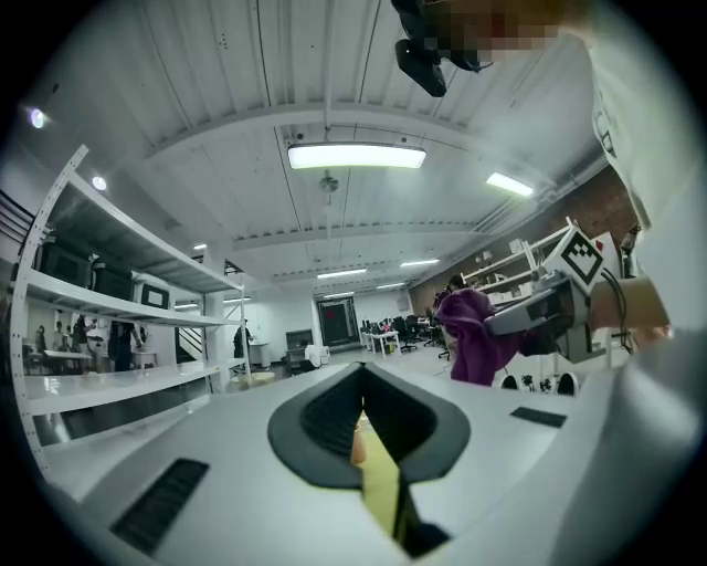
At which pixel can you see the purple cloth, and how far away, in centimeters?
<476, 335>, 18 centimeters
